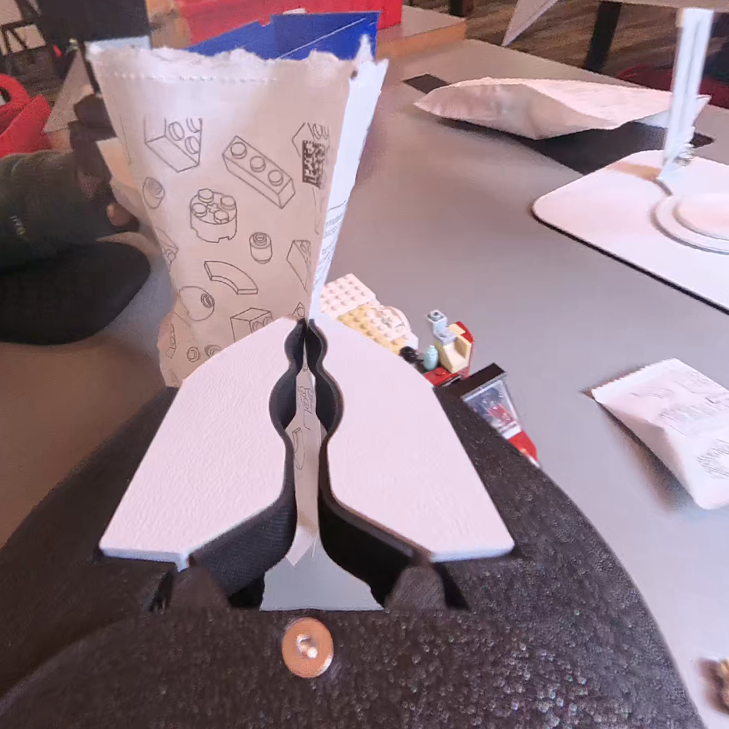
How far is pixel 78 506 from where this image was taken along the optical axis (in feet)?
0.213

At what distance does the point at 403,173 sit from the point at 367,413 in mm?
435

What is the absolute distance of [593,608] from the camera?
2.49 inches

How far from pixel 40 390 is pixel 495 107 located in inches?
20.40

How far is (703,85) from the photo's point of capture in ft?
5.706

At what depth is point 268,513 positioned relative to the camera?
6.9 centimetres

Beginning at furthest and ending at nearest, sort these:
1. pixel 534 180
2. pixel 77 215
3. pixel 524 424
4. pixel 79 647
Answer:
pixel 534 180 → pixel 77 215 → pixel 524 424 → pixel 79 647

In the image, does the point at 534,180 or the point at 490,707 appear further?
the point at 534,180

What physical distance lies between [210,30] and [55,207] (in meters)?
0.581

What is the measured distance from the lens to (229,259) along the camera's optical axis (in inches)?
5.28

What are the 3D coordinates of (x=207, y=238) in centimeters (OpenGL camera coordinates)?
(-5.1, 4.1, -13.0)

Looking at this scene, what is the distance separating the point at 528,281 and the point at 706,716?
244mm

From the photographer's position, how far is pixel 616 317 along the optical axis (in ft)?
1.000

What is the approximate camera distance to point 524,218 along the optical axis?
1.277 feet

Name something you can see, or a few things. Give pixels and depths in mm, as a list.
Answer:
- flat white printed packet (711, 433): 229 mm
- white rounded mat (705, 244): 336 mm

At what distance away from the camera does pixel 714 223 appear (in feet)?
1.128

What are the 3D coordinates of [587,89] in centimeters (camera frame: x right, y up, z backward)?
(21.5, 27.7, -44.9)

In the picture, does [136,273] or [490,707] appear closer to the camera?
[490,707]
